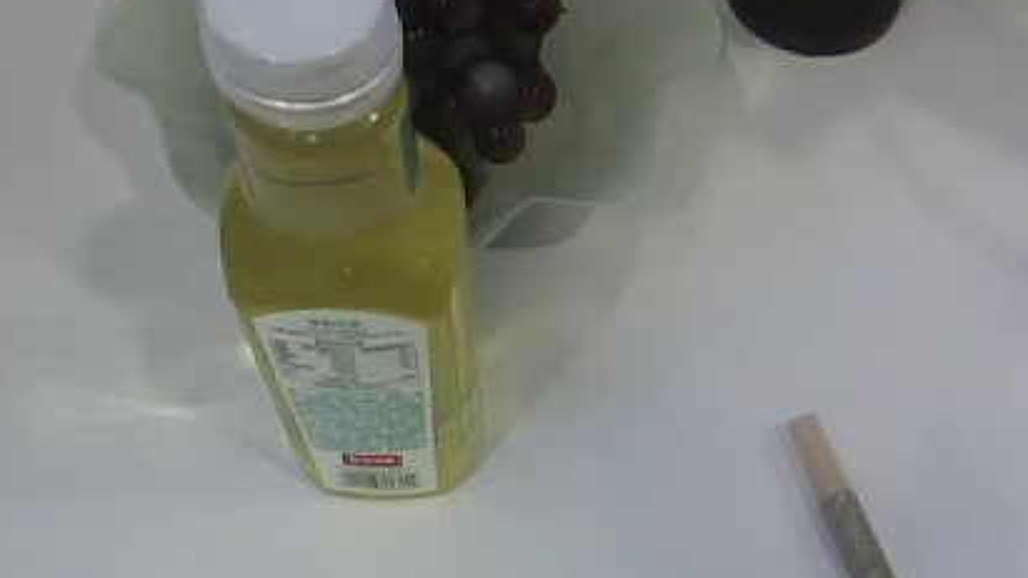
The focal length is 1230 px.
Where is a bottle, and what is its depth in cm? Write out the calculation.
Location: (346, 268)
Edges: (221, 222), (463, 200)
Apparent size = √((463 - 221)² + (222 - 200)²) = 243 px
Real size ≈ 6.0 cm
Depth = focal length × real size / apparent size = 1230 × 6.0 / 243 = 30.4 cm
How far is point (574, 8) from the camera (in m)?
0.500
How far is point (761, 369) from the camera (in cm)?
45.9
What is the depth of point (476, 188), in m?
0.443
